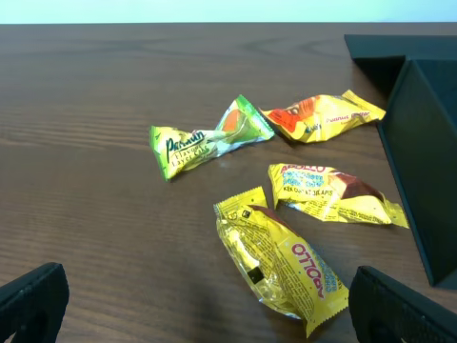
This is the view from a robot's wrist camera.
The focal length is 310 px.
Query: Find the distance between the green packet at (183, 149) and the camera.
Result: roughly 29.3cm
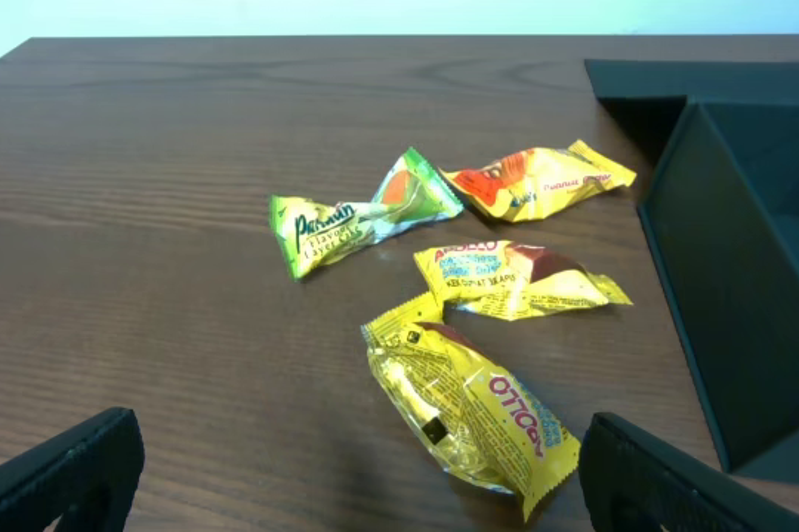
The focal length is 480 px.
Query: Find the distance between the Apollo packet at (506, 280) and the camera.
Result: roughly 26.5cm
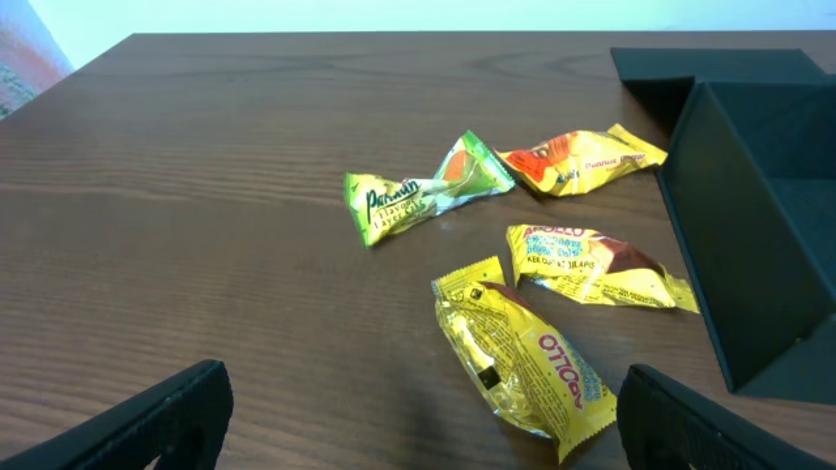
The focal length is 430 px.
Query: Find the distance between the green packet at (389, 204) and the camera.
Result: roughly 29.3cm
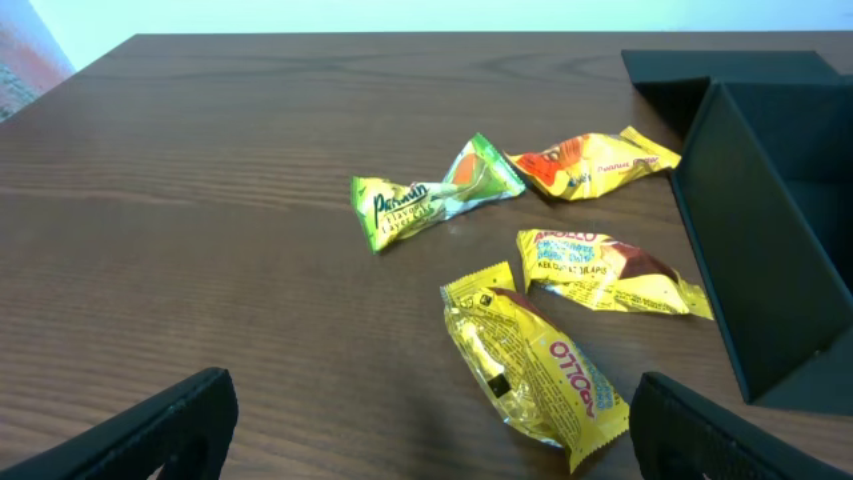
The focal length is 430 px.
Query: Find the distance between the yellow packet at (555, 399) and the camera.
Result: roughly 19.9cm
